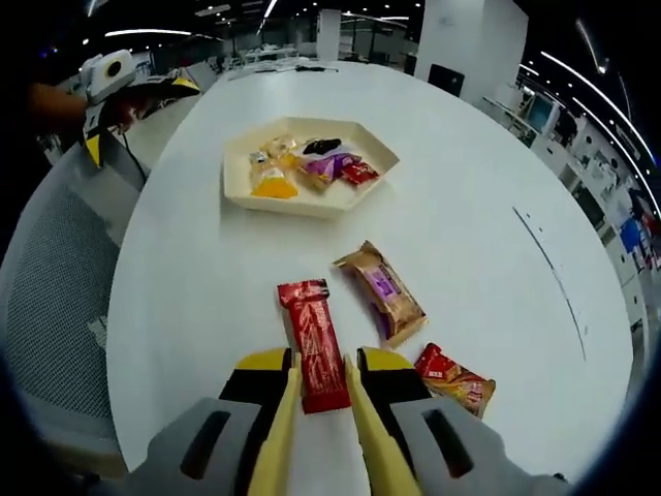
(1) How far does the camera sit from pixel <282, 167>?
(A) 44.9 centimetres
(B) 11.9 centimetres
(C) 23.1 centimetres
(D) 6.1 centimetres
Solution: C
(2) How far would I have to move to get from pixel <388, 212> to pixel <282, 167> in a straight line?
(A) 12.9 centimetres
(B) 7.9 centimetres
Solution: A
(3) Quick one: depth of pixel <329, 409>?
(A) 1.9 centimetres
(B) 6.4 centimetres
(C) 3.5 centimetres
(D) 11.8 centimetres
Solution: D
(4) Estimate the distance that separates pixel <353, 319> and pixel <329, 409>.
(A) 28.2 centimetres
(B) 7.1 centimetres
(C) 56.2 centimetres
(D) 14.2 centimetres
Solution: B
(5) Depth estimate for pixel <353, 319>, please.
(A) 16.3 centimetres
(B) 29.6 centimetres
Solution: A
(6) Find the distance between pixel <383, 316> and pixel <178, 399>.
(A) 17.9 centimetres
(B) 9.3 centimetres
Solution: A
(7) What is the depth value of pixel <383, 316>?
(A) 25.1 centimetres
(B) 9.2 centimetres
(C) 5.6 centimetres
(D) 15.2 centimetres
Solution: D
